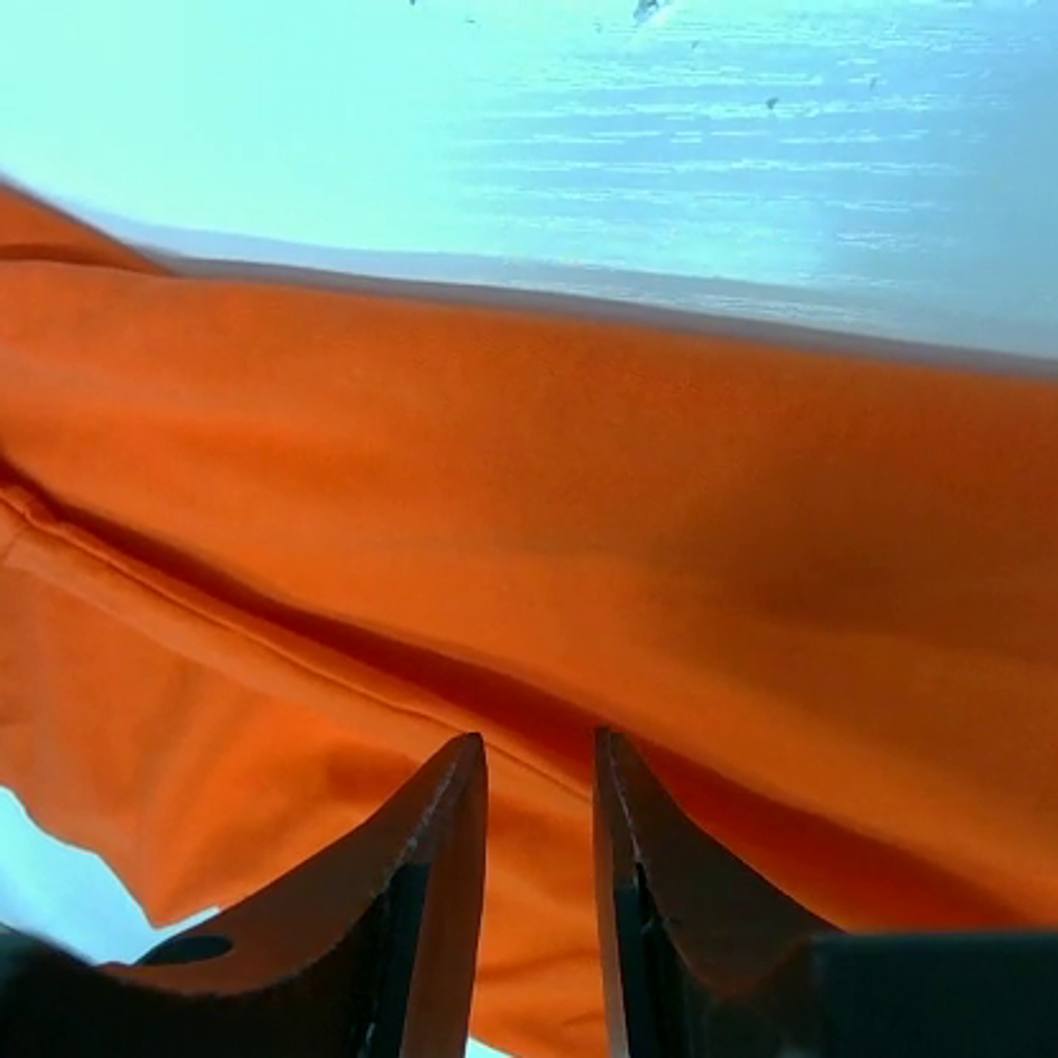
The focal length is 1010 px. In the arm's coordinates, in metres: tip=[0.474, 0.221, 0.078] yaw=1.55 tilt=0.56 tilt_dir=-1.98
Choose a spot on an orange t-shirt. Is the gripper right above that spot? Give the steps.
Orange t-shirt: pixel (776, 535)
Where the gripper would land: (656, 607)
Error right in the picture ≈ 0.019 m
Error up in the picture ≈ 0.019 m
Picture right, in the arm's axes = (cos(yaw), sin(yaw)) = (cos(1.55), sin(1.55)) = (0.021, 1.000)
Picture up, in the arm's axes = (-sin(yaw), cos(yaw)) = (-1.000, 0.021)
Move = error right × picture right + error up × picture up = 0.019 × (0.021, 1.000) + 0.019 × (-1.000, 0.021) = (-0.019, 0.019) m
New position = tip + move = (0.474, 0.221) + (-0.019, 0.019) = (0.455, 0.240) m
Length of the move = √((-0.019)² + 0.019²) = 0.027 m
Lined up (within 0.02 m)? 0.027 ≥ 0.02, so no
